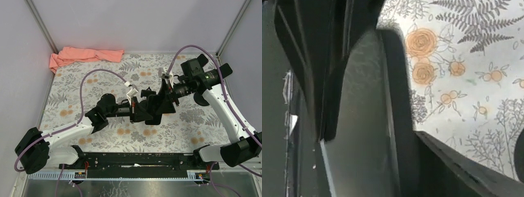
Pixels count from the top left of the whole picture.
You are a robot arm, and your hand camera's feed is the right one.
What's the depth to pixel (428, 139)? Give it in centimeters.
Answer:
13.5 cm
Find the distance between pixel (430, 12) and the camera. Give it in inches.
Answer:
18.4 in
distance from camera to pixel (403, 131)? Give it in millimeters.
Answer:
117 mm
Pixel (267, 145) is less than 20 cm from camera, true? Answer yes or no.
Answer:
No
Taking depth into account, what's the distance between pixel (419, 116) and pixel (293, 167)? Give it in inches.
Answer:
7.0 in
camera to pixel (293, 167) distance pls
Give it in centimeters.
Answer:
45.4 cm
